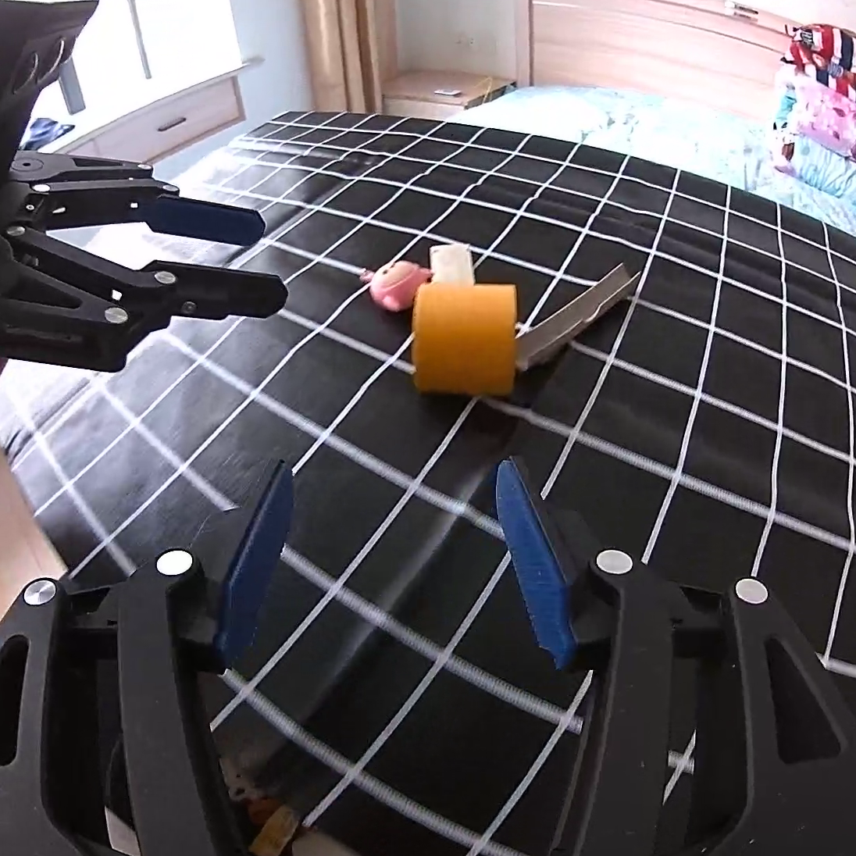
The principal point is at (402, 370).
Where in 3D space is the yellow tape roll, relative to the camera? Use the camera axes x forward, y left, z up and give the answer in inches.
[7.3, -0.9, 0.4]

